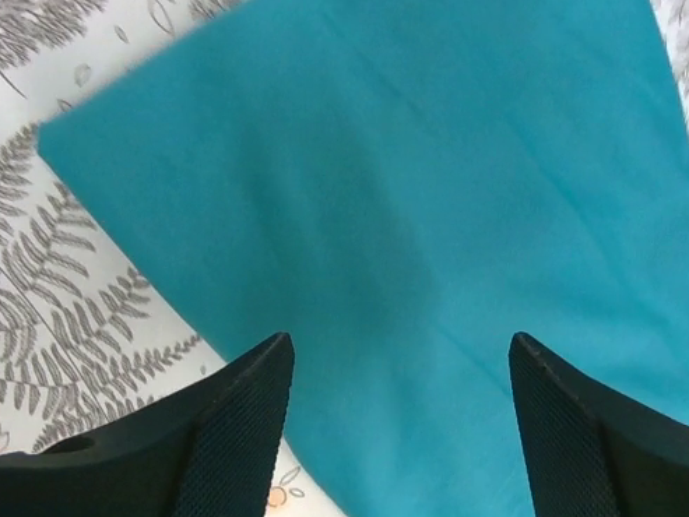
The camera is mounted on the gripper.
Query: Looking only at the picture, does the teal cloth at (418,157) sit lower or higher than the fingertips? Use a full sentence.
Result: The teal cloth at (418,157) is higher in the picture.
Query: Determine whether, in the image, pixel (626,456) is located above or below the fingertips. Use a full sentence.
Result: Pixel (626,456) appears below the fingertips in the image.
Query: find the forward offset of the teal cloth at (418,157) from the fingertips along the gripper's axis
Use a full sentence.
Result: Looking down the gripper's axis, the fingertips are behind the teal cloth at (418,157) by 7.5 centimetres.
